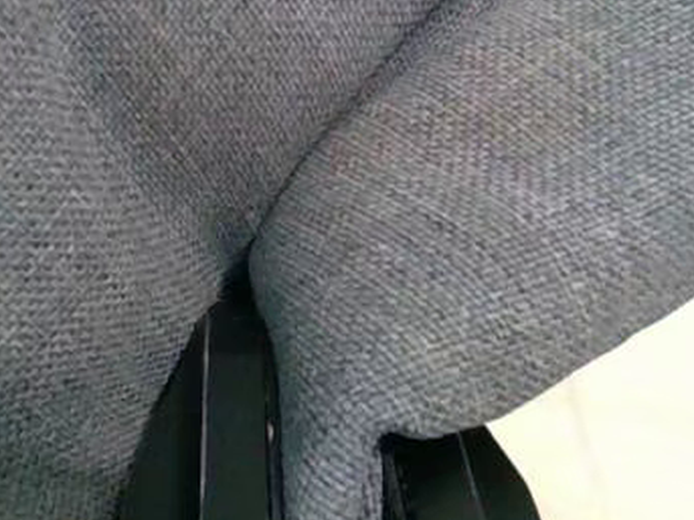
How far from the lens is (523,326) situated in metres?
0.069

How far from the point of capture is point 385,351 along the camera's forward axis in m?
0.069

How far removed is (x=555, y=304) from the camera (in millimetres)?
70

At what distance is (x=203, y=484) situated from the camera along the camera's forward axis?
2.55 inches

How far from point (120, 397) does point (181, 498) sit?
0.015m

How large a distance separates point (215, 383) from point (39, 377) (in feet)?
0.050

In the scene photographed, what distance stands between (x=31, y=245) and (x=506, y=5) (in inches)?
2.17

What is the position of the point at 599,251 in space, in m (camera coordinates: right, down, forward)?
(0.021, -0.001, 0.072)

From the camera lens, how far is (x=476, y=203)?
7.4 cm

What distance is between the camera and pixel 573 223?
0.073 meters

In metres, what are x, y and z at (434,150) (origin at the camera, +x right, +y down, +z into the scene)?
(0.008, -0.010, 0.079)

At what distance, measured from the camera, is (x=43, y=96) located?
2.66 inches

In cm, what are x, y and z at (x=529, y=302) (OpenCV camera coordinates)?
(1.4, 0.3, 7.0)

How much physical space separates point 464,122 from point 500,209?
11mm

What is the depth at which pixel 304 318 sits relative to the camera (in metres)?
0.075

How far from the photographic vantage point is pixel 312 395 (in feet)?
0.231

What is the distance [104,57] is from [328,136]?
0.082 feet
